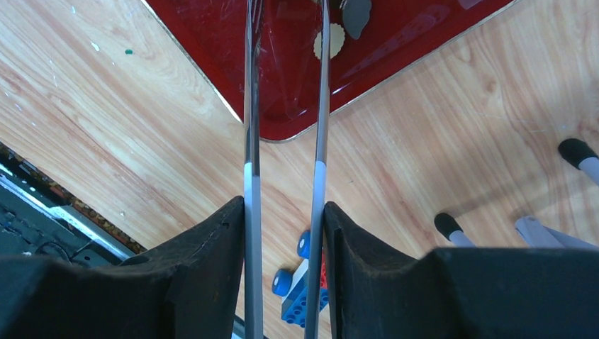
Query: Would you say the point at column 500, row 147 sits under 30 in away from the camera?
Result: Yes.
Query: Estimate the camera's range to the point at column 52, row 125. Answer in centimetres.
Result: 26.2 cm.
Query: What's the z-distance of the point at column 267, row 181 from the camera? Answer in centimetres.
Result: 29.2 cm.
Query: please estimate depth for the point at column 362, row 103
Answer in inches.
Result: 10.1 in.
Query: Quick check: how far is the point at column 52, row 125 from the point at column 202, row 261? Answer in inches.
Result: 10.8 in.
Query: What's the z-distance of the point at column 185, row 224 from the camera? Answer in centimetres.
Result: 31.8 cm.
